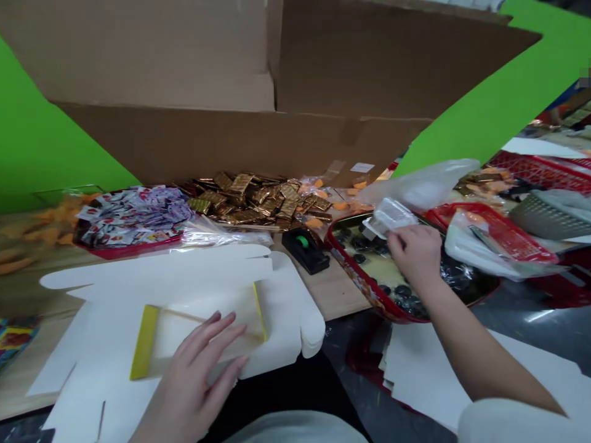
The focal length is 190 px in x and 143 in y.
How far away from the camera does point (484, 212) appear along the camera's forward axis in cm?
68.1

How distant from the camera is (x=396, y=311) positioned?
14.71 inches

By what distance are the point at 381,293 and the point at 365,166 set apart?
523mm

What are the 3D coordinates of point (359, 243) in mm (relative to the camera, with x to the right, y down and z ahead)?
(186, 84, 556)

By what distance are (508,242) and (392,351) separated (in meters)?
0.581

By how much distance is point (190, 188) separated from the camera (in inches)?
24.51

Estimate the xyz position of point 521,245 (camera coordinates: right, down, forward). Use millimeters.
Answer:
(692, 99, 579)

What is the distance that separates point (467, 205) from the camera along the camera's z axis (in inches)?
28.42

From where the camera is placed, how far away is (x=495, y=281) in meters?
0.451

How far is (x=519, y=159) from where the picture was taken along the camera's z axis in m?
0.916

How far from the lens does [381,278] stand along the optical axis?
49.5 centimetres

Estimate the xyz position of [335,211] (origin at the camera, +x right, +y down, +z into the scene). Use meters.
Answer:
(0.137, -0.043, 0.654)

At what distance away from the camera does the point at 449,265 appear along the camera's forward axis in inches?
19.32

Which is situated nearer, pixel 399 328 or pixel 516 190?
pixel 399 328

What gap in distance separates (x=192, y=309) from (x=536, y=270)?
777mm

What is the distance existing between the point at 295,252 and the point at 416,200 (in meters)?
0.396

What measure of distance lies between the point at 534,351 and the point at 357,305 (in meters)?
0.505

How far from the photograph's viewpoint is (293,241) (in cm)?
50.0

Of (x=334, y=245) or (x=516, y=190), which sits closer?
(x=334, y=245)

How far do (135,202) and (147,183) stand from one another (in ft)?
0.469
